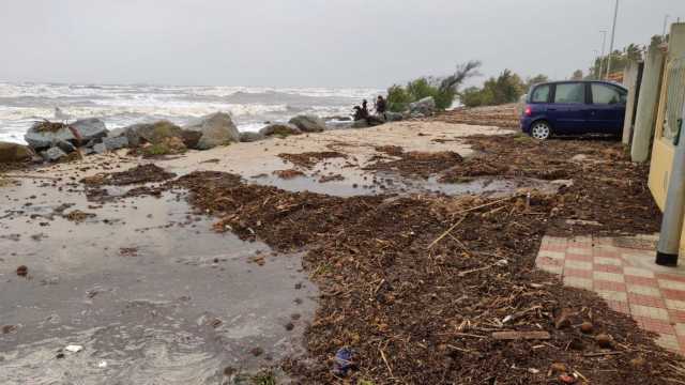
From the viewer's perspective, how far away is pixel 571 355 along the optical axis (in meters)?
3.09

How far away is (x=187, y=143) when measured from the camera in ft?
50.9

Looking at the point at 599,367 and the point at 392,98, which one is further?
the point at 392,98

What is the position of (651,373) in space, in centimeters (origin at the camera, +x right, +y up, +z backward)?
(183, -108, -285)

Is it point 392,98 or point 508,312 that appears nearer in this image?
point 508,312

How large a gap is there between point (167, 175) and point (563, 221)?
26.0 feet

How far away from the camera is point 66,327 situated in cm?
409

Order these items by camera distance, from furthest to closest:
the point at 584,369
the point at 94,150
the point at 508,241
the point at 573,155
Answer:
the point at 94,150 > the point at 573,155 > the point at 508,241 > the point at 584,369

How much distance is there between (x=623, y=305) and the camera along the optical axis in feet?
12.4

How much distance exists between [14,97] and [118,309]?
46095 mm

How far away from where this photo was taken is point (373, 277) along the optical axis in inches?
185

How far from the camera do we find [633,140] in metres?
9.78

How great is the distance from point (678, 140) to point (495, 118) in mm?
19670

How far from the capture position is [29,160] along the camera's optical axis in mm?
12891

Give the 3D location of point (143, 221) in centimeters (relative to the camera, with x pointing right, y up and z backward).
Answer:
(-296, -44, -716)

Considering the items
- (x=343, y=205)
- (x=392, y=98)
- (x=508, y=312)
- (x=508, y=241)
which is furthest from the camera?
(x=392, y=98)

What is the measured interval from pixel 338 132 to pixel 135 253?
13.9m

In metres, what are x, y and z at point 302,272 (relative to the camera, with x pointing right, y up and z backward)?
(-0.43, -0.86, -5.19)

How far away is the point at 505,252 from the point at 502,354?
196 centimetres

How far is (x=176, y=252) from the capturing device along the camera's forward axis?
5.93 metres

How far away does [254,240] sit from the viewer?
6270 millimetres

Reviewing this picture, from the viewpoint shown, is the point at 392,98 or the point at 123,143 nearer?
the point at 123,143

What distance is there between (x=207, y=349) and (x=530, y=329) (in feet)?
7.91
